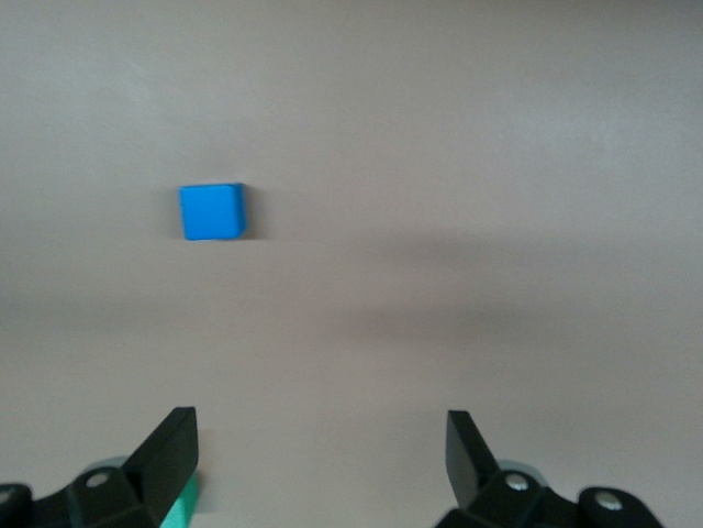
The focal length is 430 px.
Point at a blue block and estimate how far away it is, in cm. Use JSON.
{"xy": [212, 212], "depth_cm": 39.3}
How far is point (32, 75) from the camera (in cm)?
39.7
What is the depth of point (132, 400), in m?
0.48
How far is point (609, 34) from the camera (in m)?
0.43
